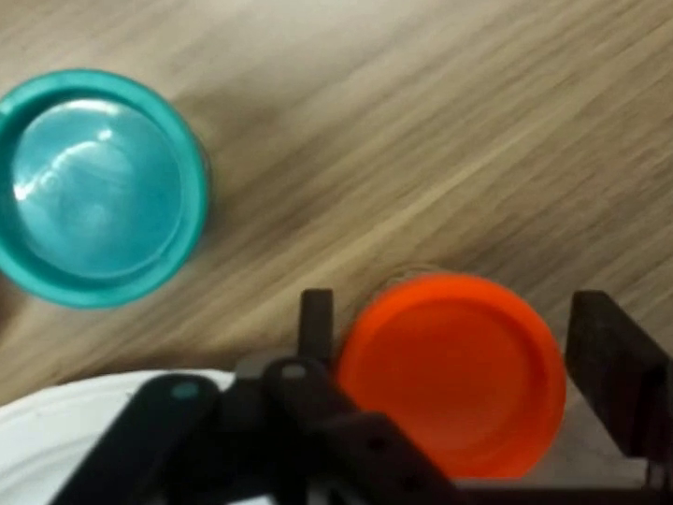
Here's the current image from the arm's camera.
What distance is the spot at <577, 492> from the camera at?
Answer: Maybe 9.7 cm.
What distance is the spot at <470, 95> from the camera at?
Answer: Maybe 19.4 cm.
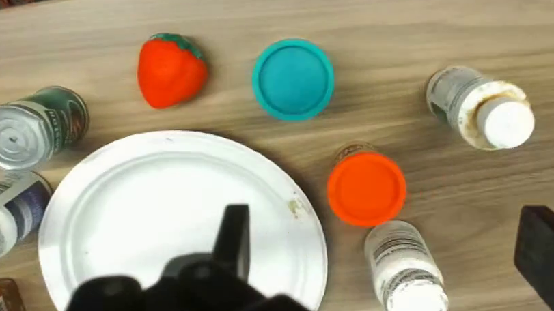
What distance is the spot at <90, 68> from the camera at?
Answer: Maybe 36.5 cm.
What distance is the spot at <382, 197> from the camera at?
Answer: Maybe 32.9 cm.
